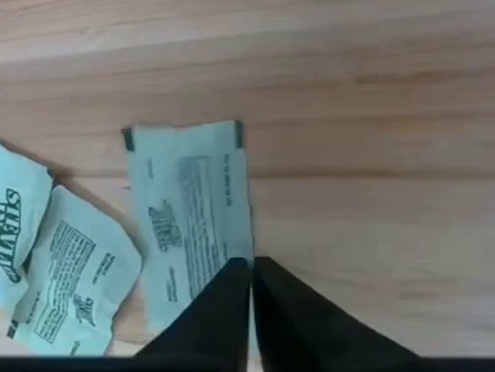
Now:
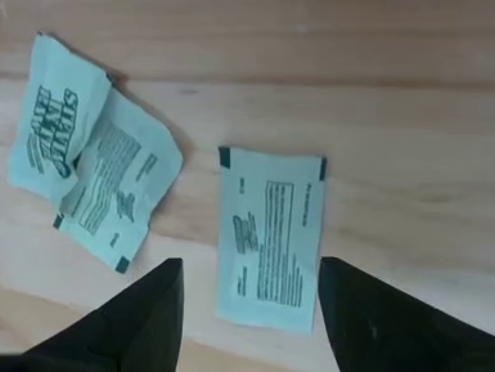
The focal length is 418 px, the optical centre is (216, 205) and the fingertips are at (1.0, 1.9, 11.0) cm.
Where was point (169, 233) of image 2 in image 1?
[134, 339]
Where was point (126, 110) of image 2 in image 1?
[76, 207]
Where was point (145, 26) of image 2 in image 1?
[85, 119]
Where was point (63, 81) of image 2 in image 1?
[4, 181]
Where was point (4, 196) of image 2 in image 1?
out of view
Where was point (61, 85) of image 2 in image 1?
[2, 185]
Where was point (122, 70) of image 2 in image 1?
[65, 165]
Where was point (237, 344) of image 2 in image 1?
out of view
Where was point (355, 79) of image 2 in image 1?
[311, 171]
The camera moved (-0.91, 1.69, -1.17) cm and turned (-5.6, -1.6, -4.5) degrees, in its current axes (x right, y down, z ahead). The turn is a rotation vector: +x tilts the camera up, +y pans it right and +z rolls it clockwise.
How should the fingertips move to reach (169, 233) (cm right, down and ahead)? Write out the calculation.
In image 1: (134, 339)
Lens distortion: small
Corrected for the turn = (134, 339) rotated by (5.6, 1.6, 4.5) degrees = (140, 289)
Disparity in y = 289 - 233 = 56 px
Pixels from centre = 289 - 205 = 84 px
Depth = (focal length · move down - pixels from centre · move ahead) / disparity = (418 · 1.69 - 84 · (-1.17)) / 56 = (706.42 - (-98.28)) / 56 = 804.7 / 56 = 14.4 cm
Right of the camera = (x - centre x) · depth / focal length = (169 - 216) · 14.4 / 418 = -1.6 cm
Down from the camera = (y - centre y) · depth / focal length = (233 - 205) · 14.4 / 418 = 1.0 cm
From the fingertips = (right, down, depth) - fingertips = (-1.6, 1.0, 14.4) - (1.0, 1.9, 11.0) = (-2.6, -0.9, 3.4) cm
Would the fingertips close on that exact spot? no
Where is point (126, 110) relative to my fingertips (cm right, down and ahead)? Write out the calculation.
In image 1: (76, 207)
Lens distortion: small
Corrected for the turn = (76, 207) rotated by (5.6, 1.6, 4.5) degrees = (90, 156)
Disparity in y = 156 - 110 = 46 px
Pixels from centre = 156 - 205 = -49 px
Depth = (focal length · move down - pixels from centre · move ahead) / disparity = (418 · 1.69 - (-49) · (-1.17)) / 46 = (706.42 - 57.33) / 46 = 649.09 / 46 = 14.1 cm
Right of the camera = (x - centre x) · depth / focal length = (126 - 216) · 14.1 / 418 = -3.0 cm
Down from the camera = (y - centre y) · depth / focal length = (110 - 205) · 14.1 / 418 = -3.2 cm
From the fingertips = (right, down, depth) - fingertips = (-3.0, -3.2, 14.1) - (1.0, 1.9, 11.0) = (-4.0, -5.1, 3.1) cm
Would the fingertips close on that exact spot? no
